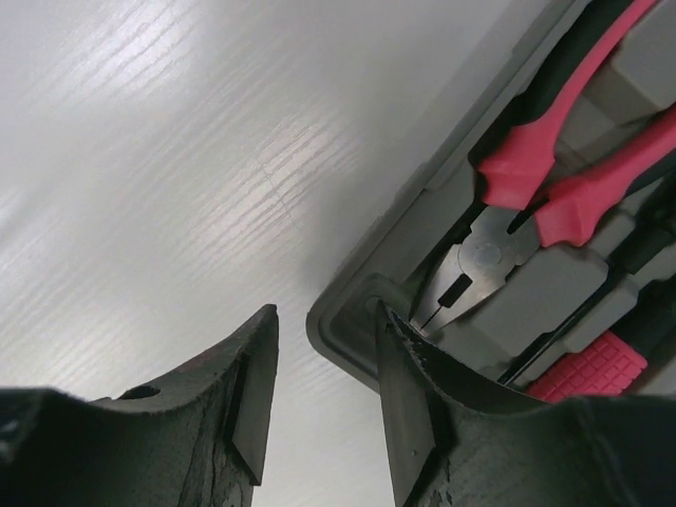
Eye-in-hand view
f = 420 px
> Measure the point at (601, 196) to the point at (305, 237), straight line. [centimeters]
10
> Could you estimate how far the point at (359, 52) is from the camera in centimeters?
14
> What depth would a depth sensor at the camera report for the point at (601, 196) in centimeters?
14
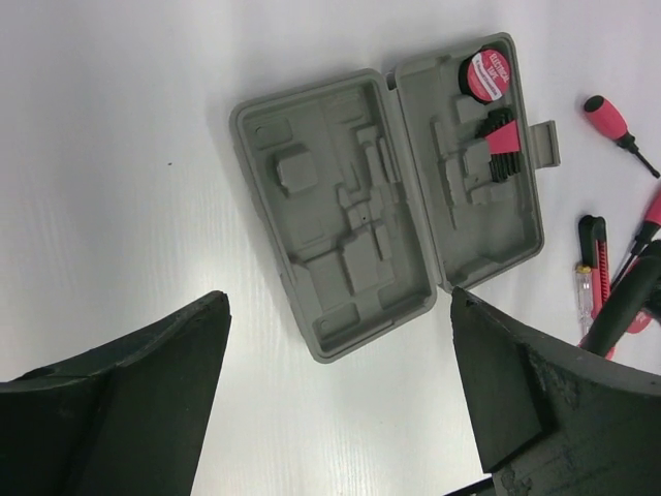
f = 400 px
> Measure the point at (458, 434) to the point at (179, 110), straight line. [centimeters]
40
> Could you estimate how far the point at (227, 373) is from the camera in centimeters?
31
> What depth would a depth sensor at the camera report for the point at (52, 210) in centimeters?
25
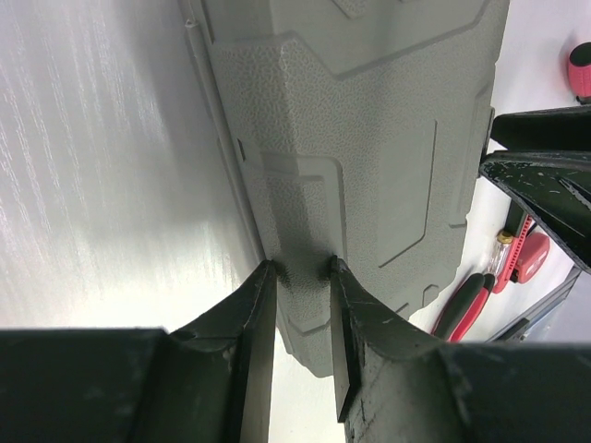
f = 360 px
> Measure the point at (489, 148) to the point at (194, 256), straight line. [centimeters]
20
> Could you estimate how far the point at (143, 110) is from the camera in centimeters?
12
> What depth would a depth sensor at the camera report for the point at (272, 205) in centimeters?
12
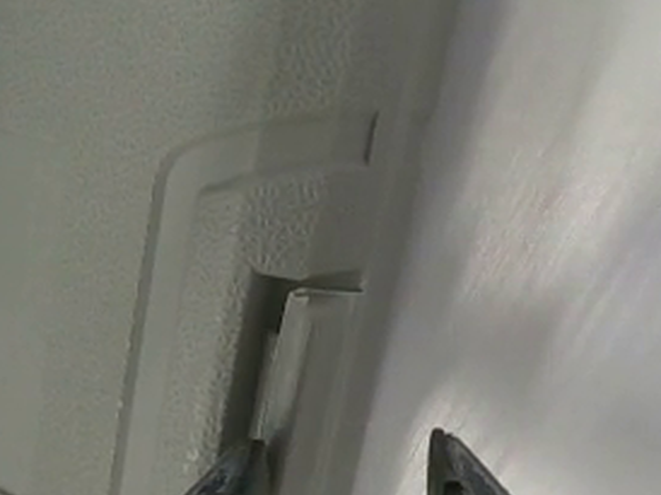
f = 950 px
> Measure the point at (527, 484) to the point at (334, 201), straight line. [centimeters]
7
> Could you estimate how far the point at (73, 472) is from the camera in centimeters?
16
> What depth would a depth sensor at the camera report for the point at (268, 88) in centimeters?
14
